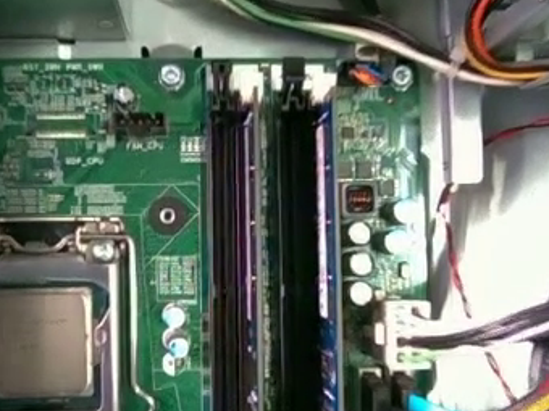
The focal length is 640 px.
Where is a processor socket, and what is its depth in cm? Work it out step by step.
Pixel: (41, 327)
Edge pixels: (41, 287), (41, 398)
Span in the image = 398 - 287 = 111 px
Physical span ≈ 3.3 cm
Depth = focal length · physical span / span in the image = 640 · 3.3 / 111 = 19.0 cm
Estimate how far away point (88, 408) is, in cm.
19.0
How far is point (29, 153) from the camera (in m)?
0.20
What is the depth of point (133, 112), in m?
0.20
